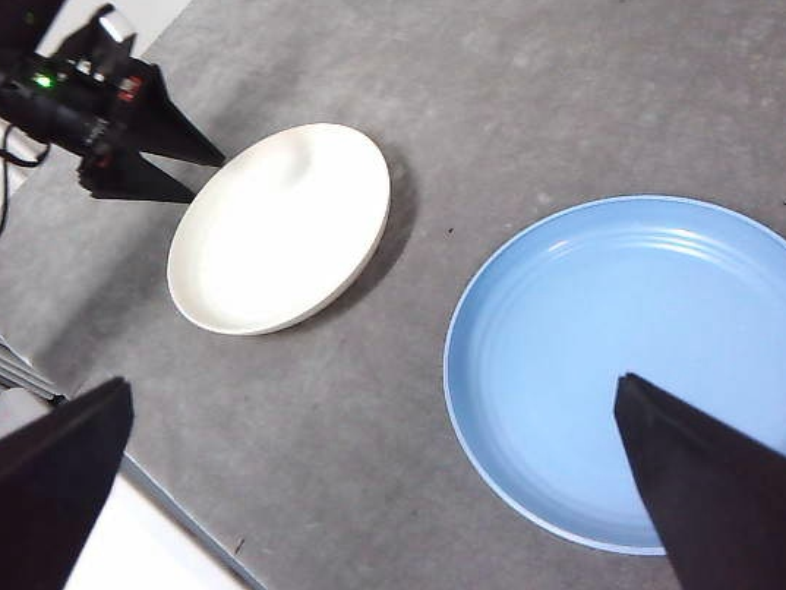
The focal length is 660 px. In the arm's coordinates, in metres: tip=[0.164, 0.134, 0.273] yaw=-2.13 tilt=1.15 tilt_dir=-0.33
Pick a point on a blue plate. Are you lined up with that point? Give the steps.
Blue plate: pixel (678, 292)
Where the gripper would land, going straight down: below the image
Error right in the image ≈ 0.068 m
Error up in the image ≈ 0.162 m
Image right, in the arm's axes = (cos(yaw), sin(yaw)) = (cos(-2.13), sin(-2.13)) = (-0.531, -0.848)
Image up, in the arm's axes = (-sin(yaw), cos(yaw)) = (0.848, -0.531)
Move = error right * image right + error up * image up = 0.068 * (-0.531, -0.848) + 0.162 * (0.848, -0.531) = (0.101, -0.144) m
New position = tip + move = (0.164, 0.134) + (0.101, -0.144) = (0.265, -0.010) m
Distance to move = sqrt(0.101^2 + (-0.144)^2) = 0.176 m
Lined up (within 0.02 m)? 0.176 >= 0.02, so no
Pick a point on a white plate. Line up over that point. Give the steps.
White plate: pixel (281, 229)
Where the gripper would land, going straight down: below the image
Error right in the image ≈ -0.198 m
Error up in the image ≈ 0.303 m
Image right, in the arm's axes = (cos(yaw), sin(yaw)) = (cos(-2.13), sin(-2.13)) = (-0.531, -0.848)
Image up, in the arm's axes = (-sin(yaw), cos(yaw)) = (0.848, -0.531)
Move = error right * image right + error up * image up = -0.198 * (-0.531, -0.848) + 0.303 * (0.848, -0.531) = (0.362, 0.007) m
New position = tip + move = (0.164, 0.134) + (0.362, 0.007) = (0.526, 0.141) m
Distance to move = sqrt(0.362^2 + 0.007^2) = 0.362 m
Already lined up (within 0.02 m)? 0.362 >= 0.02, so no
